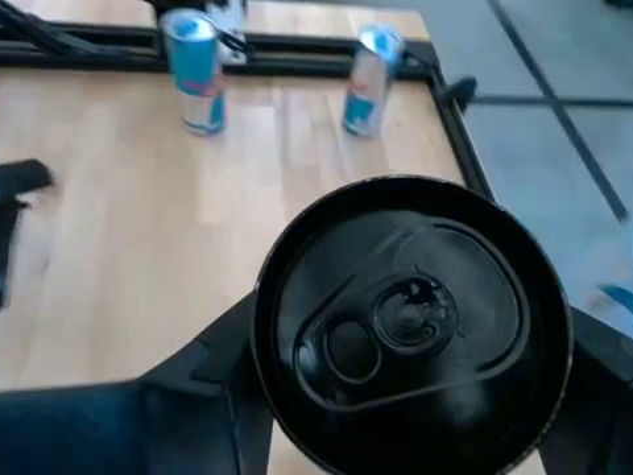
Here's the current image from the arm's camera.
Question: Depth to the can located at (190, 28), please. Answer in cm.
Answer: Depth: 42.9 centimeters.

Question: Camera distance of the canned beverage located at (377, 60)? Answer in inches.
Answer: The canned beverage located at (377, 60) sits about 18.6 inches away.

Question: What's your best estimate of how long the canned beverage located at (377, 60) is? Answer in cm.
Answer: Roughly 13.3 centimeters at its longest.

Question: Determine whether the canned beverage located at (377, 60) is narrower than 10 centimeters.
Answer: Yes

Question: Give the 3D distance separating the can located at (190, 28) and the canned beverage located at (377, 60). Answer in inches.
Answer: I'd say 7.7 inches.

